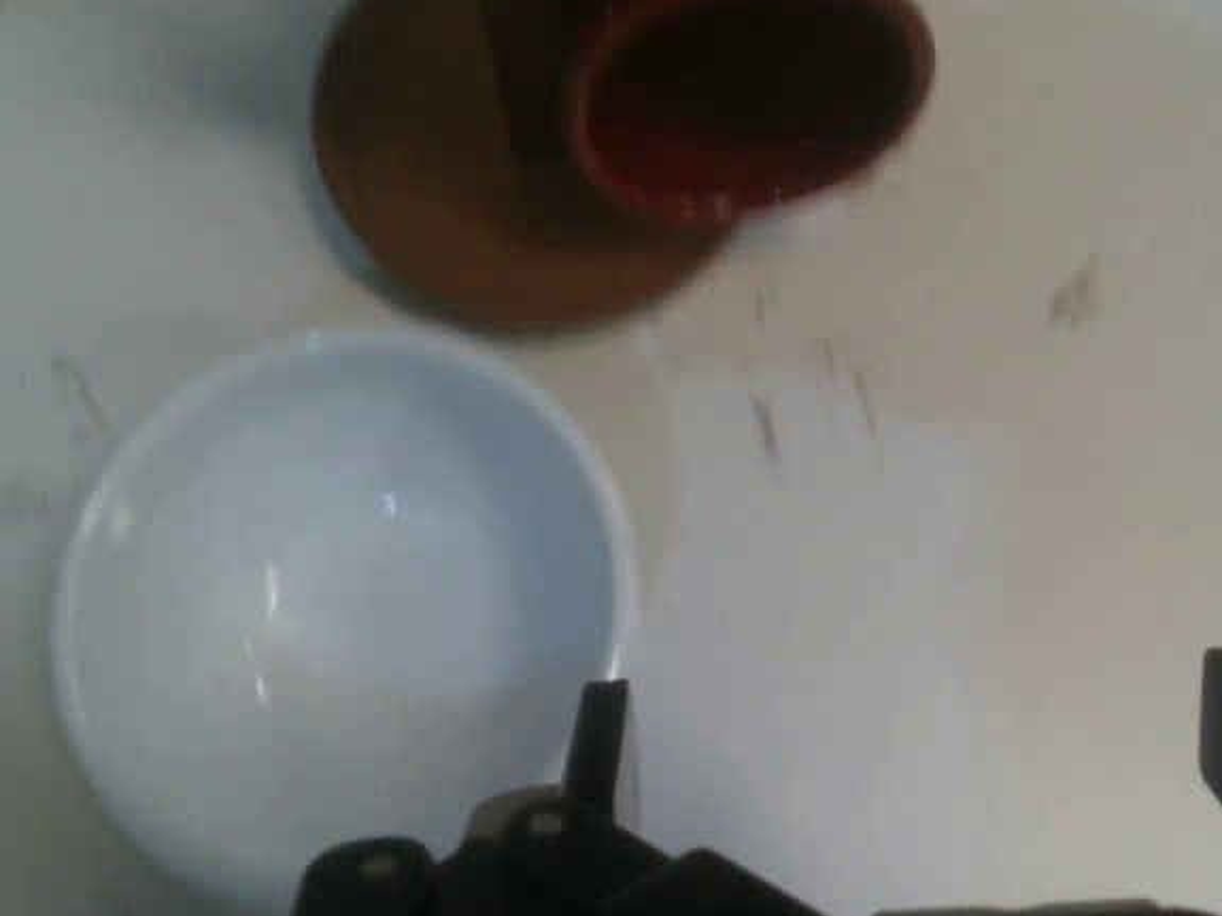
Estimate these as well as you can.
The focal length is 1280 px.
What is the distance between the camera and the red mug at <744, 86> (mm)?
It's about 388mm away.

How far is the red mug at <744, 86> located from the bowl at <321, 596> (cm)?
My estimate is 19.7cm.

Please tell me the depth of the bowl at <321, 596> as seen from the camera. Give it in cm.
Its depth is about 37.5cm.

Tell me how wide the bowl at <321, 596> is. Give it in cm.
I'd estimate 15.0cm.

